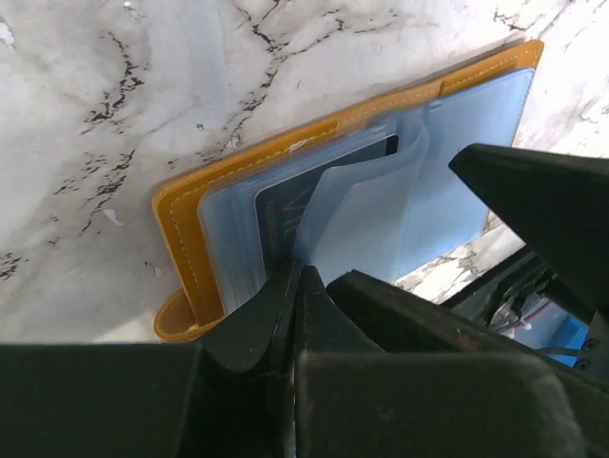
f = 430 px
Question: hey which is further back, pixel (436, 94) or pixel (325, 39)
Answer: pixel (436, 94)

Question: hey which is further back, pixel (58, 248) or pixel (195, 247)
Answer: pixel (195, 247)

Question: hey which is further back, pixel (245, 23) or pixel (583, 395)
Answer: pixel (245, 23)

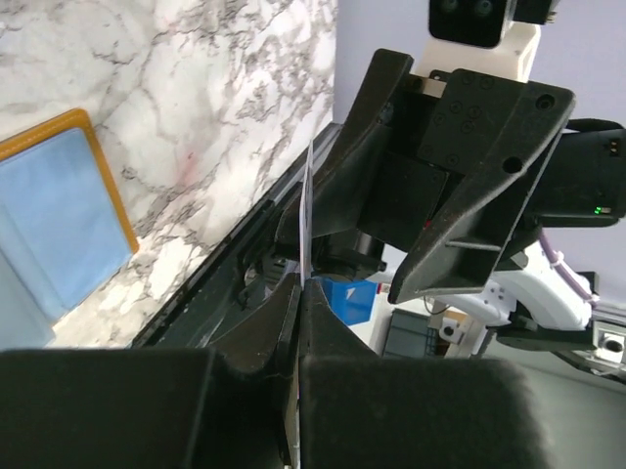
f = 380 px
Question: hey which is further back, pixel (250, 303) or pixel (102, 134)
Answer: pixel (250, 303)

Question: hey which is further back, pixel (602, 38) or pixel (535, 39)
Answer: pixel (602, 38)

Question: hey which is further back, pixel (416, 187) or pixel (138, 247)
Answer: pixel (138, 247)

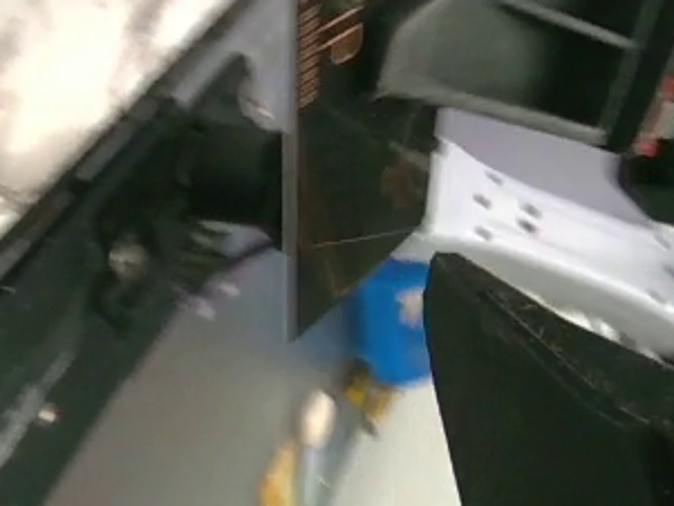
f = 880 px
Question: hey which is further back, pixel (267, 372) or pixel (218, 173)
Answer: pixel (267, 372)

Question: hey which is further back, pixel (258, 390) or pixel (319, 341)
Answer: pixel (319, 341)

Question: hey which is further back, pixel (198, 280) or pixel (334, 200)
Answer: pixel (198, 280)

